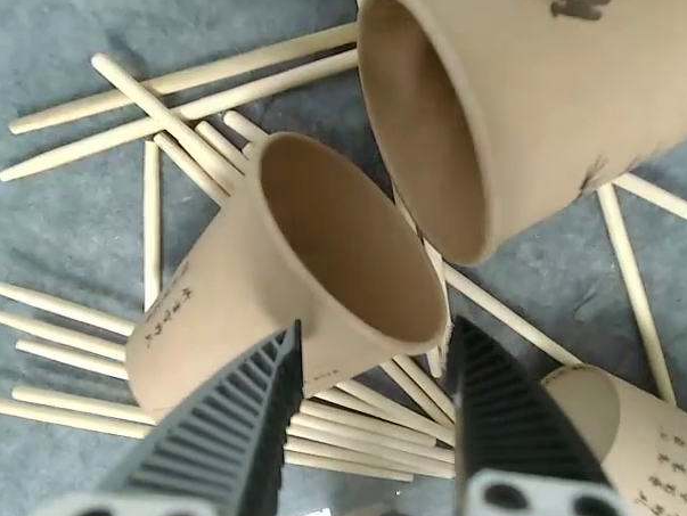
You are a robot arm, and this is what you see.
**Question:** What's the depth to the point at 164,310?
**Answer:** 167 mm

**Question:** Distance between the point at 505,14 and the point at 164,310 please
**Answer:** 129 mm

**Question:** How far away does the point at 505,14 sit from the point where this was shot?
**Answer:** 102 mm

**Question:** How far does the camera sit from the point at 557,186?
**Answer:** 115 mm

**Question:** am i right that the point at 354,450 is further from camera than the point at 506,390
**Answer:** Yes

